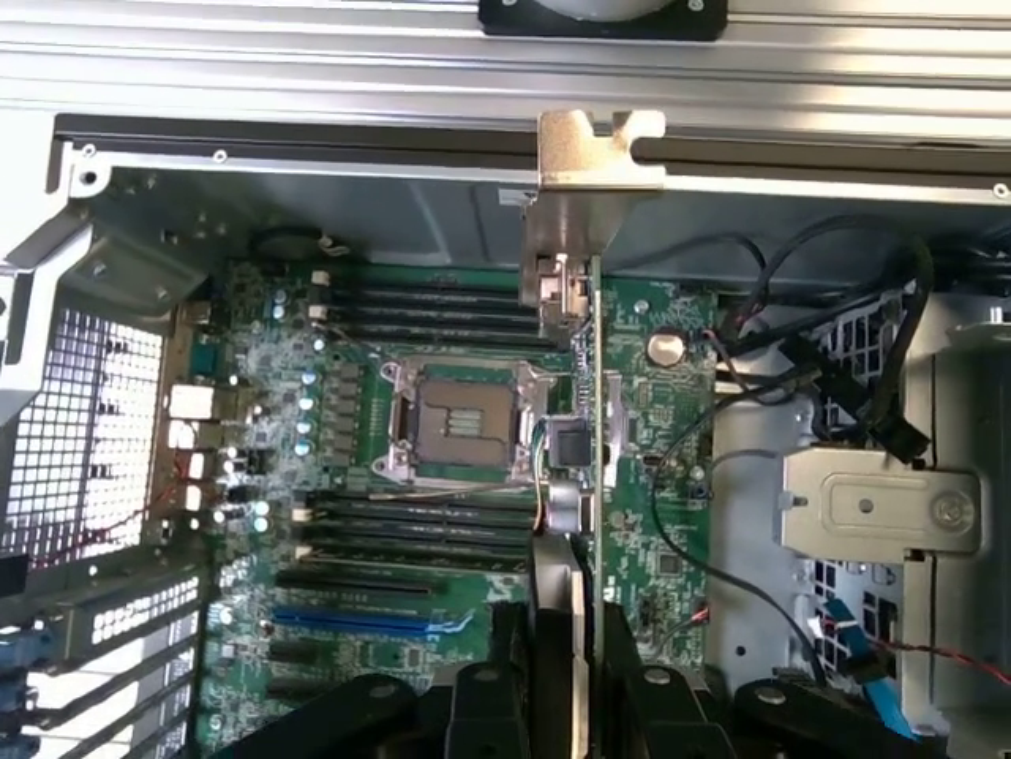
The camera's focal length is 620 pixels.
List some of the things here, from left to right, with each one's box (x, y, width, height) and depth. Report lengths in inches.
1. aluminum profile: [0, 0, 1011, 147]; 15.3 in
2. red cable: [33, 481, 147, 87]; 11.3 in
3. green motherboard: [191, 259, 525, 494]; 14.1 in
4. black cable: [246, 225, 103, 36]; 13.9 in
5. black cable: [616, 232, 152, 40]; 11.0 in
6. black cable: [649, 370, 179, 315]; 11.7 in
7. black cable: [654, 607, 55, 46]; 13.1 in
8. black cable: [719, 272, 189, 40]; 12.1 in
9. black cable: [723, 286, 170, 71]; 14.4 in
10. blue cable: [826, 598, 89, 140]; 9.1 in

